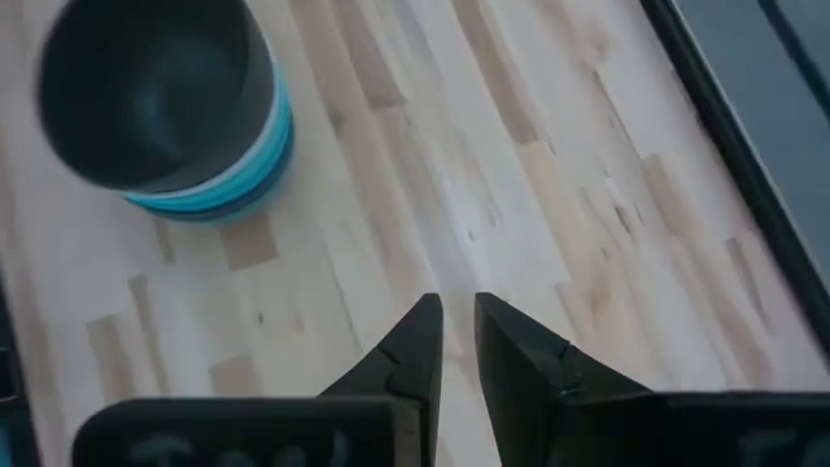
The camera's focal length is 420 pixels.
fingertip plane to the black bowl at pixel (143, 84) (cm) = 24.3
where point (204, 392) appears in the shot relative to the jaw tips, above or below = below
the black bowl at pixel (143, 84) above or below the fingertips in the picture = above
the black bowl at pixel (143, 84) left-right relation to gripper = left
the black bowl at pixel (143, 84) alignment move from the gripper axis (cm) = left: 22.1 / up: 5.1
